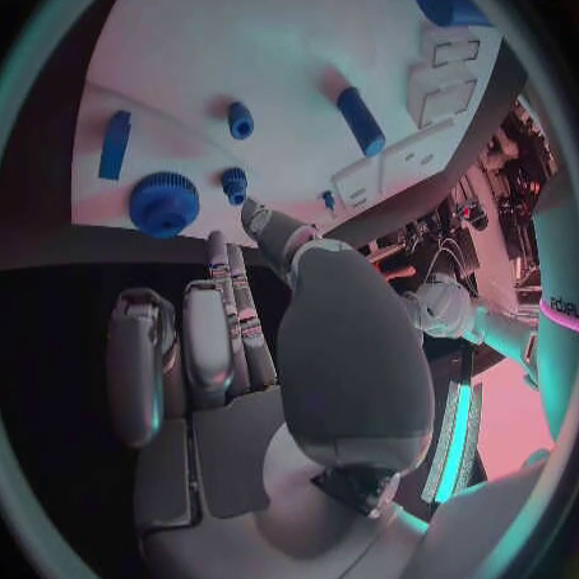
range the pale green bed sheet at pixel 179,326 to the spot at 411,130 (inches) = no pale green bed sheet visible
blue gear pixel = 163,202
